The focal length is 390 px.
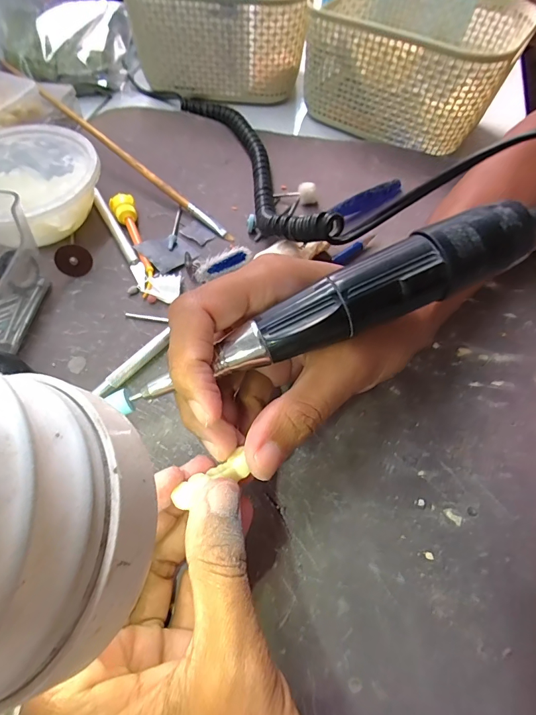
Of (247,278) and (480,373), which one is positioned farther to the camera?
(480,373)

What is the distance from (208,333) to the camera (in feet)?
0.459

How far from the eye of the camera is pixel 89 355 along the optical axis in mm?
226

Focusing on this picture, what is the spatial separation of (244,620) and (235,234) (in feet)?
0.806

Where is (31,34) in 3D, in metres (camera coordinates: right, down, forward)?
(-0.226, -0.306, 0.359)

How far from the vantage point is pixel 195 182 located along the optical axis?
32.1 cm

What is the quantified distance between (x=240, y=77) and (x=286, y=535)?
0.391 meters

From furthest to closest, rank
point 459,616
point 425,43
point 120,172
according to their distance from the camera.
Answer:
point 120,172 → point 425,43 → point 459,616

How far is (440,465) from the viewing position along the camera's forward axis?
0.207 meters

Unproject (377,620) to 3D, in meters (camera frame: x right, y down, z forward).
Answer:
(0.046, 0.113, 0.168)

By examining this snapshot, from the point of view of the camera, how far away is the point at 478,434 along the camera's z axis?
0.218m

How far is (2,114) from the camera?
11.30 inches

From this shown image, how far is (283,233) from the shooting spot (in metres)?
0.232

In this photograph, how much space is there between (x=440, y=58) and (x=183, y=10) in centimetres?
21.1

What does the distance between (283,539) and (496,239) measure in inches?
5.97

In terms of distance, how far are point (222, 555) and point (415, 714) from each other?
10.8 centimetres

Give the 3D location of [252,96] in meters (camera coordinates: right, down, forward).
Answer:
(-0.017, -0.252, 0.380)

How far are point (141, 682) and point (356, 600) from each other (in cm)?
10.0

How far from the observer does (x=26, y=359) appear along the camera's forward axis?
220mm

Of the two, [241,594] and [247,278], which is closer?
[241,594]

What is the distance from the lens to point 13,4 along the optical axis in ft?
1.201

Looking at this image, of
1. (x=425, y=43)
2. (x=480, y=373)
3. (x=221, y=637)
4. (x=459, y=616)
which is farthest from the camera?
(x=425, y=43)
